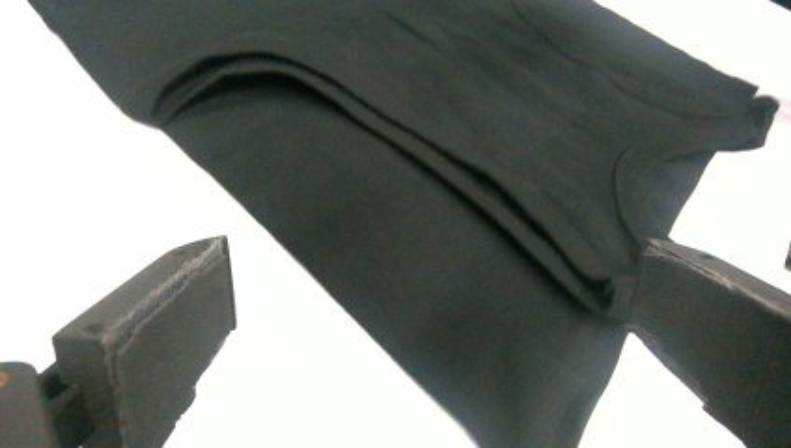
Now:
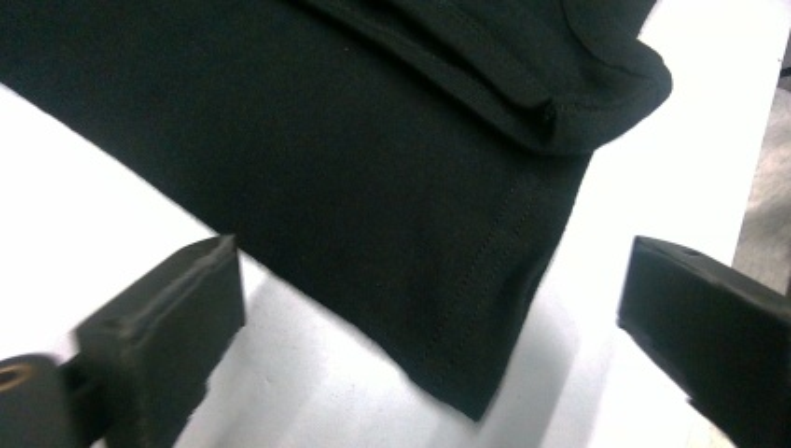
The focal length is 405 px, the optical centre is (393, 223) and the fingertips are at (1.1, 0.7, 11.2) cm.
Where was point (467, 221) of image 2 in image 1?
[541, 355]
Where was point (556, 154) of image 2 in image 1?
[610, 318]
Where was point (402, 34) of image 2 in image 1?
[501, 204]
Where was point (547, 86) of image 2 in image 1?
[603, 262]
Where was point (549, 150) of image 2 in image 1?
[606, 314]
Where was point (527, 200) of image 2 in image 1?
[585, 348]
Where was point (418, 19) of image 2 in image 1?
[515, 198]
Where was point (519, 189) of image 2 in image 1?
[580, 338]
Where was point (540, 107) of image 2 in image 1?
[601, 281]
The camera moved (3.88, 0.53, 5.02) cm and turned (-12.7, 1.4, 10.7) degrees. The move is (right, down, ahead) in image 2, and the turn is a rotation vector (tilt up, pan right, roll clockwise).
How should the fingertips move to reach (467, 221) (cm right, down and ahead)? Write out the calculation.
Same point in image 1: (541, 355)
Lens distortion: small
With the camera's turn undone = (541, 355) rotated by (12.7, -1.4, -10.7) degrees = (537, 234)
Parallax in x = 537 − 467 = 70 px
Pixels from centre = 537 − 393 = 144 px
Depth = (focal length × move right − pixels from centre × move ahead) / parallax = (405 × 3.88 − 144 × 5.02) / 70 = (1571.4 − 722.88) / 70 = 848.52 / 70 = 12.1 cm
Right of the camera = (x − centre x) × depth / focal length = (467 − 393) × 12.1 / 405 = 2.2 cm
Down from the camera = (y − centre y) × depth / focal length = (221 − 223) × 12.1 / 405 = -0.1 cm
From the fingertips = (right, down, depth) − fingertips = (2.2, -0.1, 12.1) − (1.1, 0.7, 11.2) = (1.1, -0.8, 0.9) cm
Would the fingertips close on that exact spot? maybe
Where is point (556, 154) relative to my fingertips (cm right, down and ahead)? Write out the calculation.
Same point in image 1: (610, 318)
Lens distortion: small
With the camera's turn undone = (610, 318) rotated by (12.7, -1.4, -10.7) degrees = (599, 187)
Parallax in x = 599 − 556 = 43 px
Pixels from centre = 599 − 393 = 206 px
Depth = (focal length × move right − pixels from centre × move ahead) / parallax = (405 × 3.88 − 206 × 5.02) / 43 = (1571.4 − 1034.12) / 43 = 537.28 / 43 = 12.5 cm
Right of the camera = (x − centre x) × depth / focal length = (556 − 393) × 12.5 / 405 = 5.0 cm
Down from the camera = (y − centre y) × depth / focal length = (154 − 223) × 12.5 / 405 = -2.1 cm
From the fingertips = (right, down, depth) − fingertips = (5.0, -2.1, 12.5) − (1.1, 0.7, 11.2) = (3.9, -2.8, 1.3) cm
Would the fingertips close on that exact spot? no
